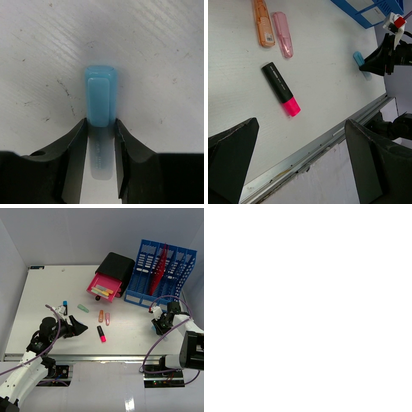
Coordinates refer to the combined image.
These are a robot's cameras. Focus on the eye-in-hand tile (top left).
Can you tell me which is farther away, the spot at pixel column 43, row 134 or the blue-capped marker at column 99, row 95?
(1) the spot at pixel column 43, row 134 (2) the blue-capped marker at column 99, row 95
1
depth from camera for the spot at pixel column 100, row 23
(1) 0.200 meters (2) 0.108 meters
2
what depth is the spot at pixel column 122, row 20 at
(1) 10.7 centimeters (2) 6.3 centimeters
1
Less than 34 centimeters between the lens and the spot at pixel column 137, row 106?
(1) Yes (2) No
1
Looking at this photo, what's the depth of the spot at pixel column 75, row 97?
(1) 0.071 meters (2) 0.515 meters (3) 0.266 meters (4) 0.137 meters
4
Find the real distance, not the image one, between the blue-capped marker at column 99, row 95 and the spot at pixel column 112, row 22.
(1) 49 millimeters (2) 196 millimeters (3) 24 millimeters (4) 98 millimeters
1
